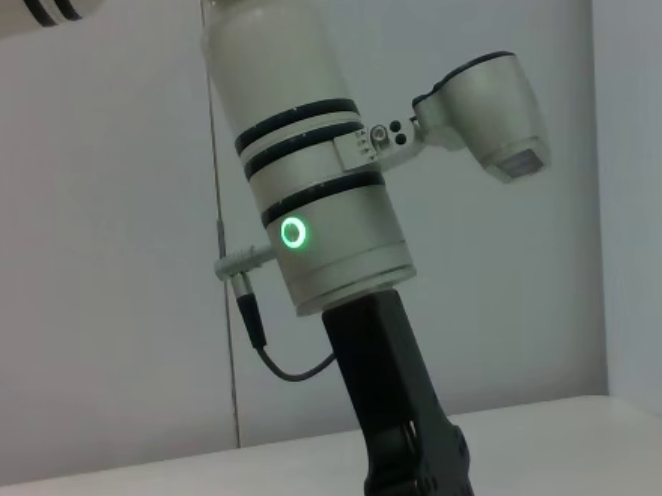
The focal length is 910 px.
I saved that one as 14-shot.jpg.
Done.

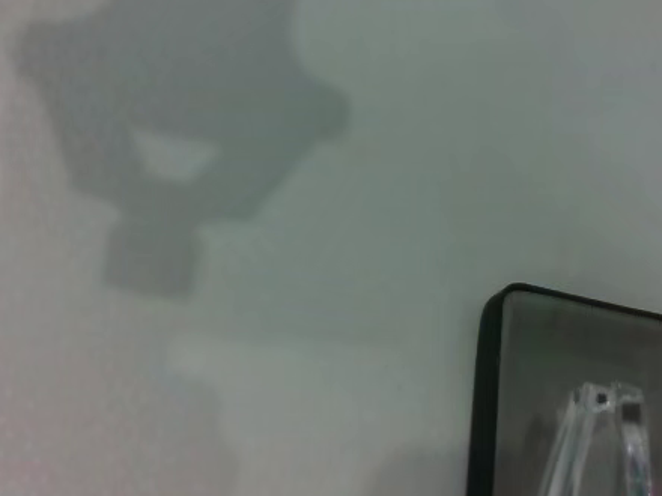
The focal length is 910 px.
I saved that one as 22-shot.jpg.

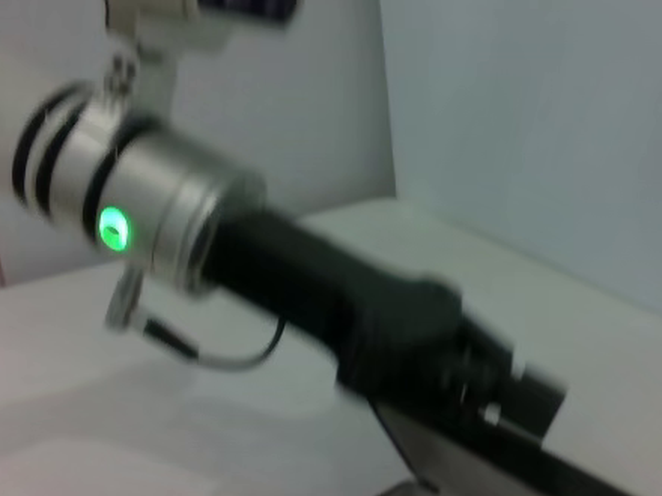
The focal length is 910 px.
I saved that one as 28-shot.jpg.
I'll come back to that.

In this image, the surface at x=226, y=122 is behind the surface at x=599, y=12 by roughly two hundred thirty-seven millimetres.
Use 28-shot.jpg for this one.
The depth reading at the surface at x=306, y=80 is eight hundred forty-one millimetres.
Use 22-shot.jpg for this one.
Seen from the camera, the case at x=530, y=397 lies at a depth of two hundred sixty-three millimetres.
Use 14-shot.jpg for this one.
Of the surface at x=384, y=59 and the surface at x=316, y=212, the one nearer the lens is the surface at x=316, y=212.
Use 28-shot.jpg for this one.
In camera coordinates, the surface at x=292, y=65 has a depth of eight hundred thirty millimetres.
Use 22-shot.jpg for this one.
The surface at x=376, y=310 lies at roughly two hundred seventy-seven millimetres from the camera.
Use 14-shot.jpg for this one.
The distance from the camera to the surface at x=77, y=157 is seven hundred sixty-seven millimetres.
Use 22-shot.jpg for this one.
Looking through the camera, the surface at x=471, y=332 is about two hundred eighty-three millimetres away.
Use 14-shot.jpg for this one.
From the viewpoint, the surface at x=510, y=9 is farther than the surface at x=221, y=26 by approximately four hundred forty-one millimetres.
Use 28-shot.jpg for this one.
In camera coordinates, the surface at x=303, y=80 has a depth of eight hundred thirty-nine millimetres.
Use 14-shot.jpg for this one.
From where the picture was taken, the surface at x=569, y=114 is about eight hundred fifty-seven millimetres away.
